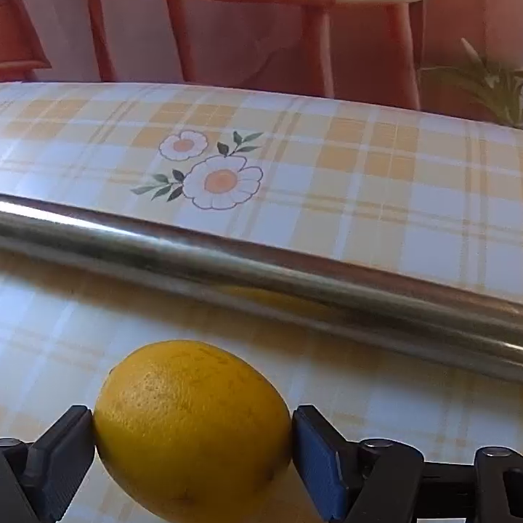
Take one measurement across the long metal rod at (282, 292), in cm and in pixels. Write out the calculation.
Real size ≈ 2.5 cm
Edge pixels: (276, 318), (293, 251)
Size in pixels = √((293 − 276)² + (318 − 251)²) = 69 px
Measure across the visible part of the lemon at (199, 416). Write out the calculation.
Real size ≈ 4.4 cm
Edge pixels: (137, 501), (241, 360)
Size in pixels = √((241 − 137)² + (501 − 360)²) = 175 px
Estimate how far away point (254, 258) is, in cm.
19.7
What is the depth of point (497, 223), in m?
0.220
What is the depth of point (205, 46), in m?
0.630
